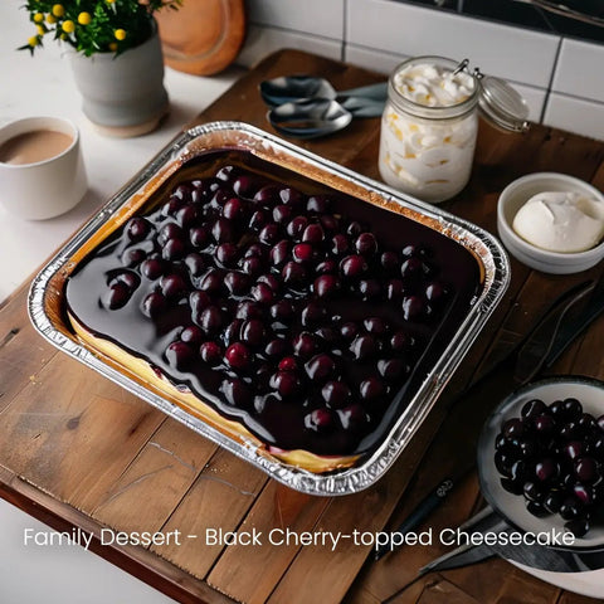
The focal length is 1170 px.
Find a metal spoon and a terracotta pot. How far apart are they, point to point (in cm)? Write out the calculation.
Metal spoon: at (315, 89), depth ≈ 122.5 cm
Terracotta pot: at (123, 88), depth ≈ 120.3 cm
Gap in the image plane ≈ 19.7 cm
Depth gap = 122.5 − 120.3 = 2.2 cm
Distance = √(gap in the image plane² + depth gap²) = √(19.7² + 2.2²) = 19.8 cm
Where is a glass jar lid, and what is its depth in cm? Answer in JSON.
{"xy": [501, 103], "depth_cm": 107.8}
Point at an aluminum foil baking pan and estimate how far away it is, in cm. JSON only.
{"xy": [334, 179], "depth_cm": 108.3}
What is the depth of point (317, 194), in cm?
106.3
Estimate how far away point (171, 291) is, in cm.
97.5
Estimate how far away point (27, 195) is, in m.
1.13
